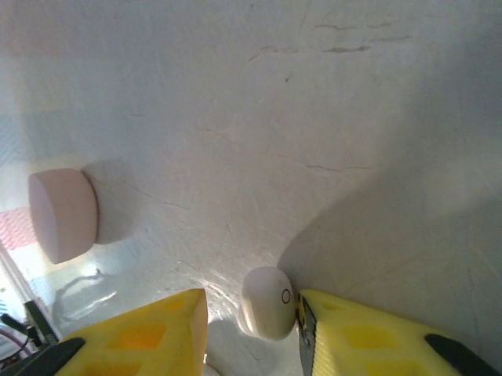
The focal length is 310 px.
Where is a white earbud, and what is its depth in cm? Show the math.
Position in the image: (268, 314)
Edge pixels: (268, 266), (268, 339)
Size in pixels = 339 - 266 = 73 px
True size ≈ 2.1 cm
Distance = focal length * true size / size in pixels = 310 * 2.1 / 73 = 8.9 cm
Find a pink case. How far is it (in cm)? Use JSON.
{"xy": [63, 215], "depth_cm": 16.2}
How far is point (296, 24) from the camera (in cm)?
7.2
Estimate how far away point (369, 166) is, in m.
0.069
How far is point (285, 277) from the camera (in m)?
0.091
